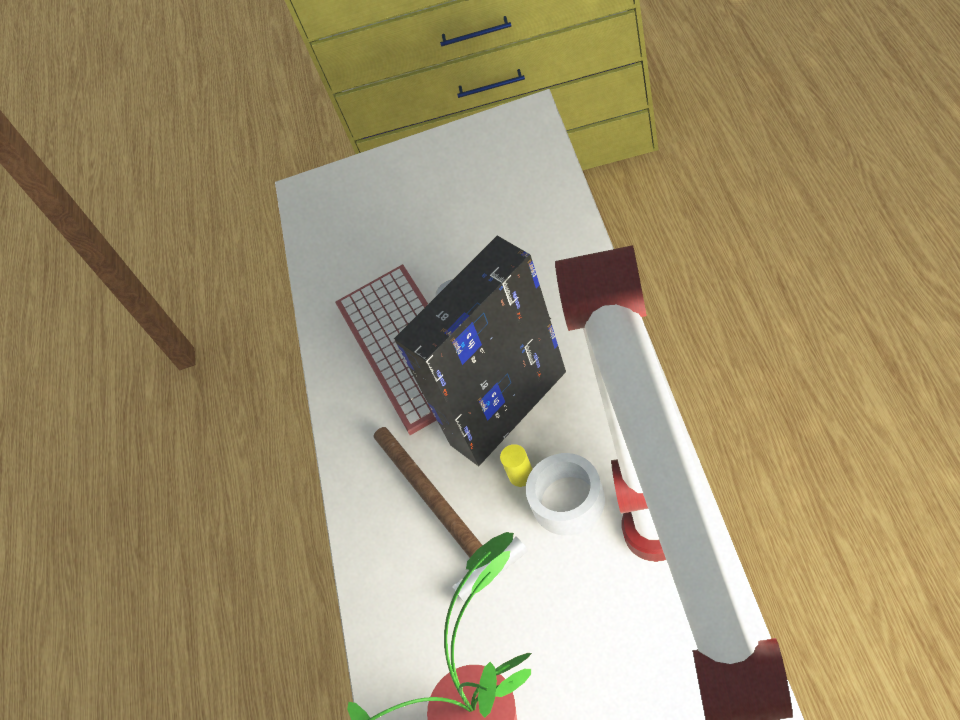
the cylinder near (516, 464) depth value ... 1.4 m
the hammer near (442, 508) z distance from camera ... 1.5 m
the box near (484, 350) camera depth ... 1.4 m
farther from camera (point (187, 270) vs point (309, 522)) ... point (187, 270)
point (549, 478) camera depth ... 1.5 m
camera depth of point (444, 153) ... 1.9 m
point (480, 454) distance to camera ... 1.5 m
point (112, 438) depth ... 2.7 m
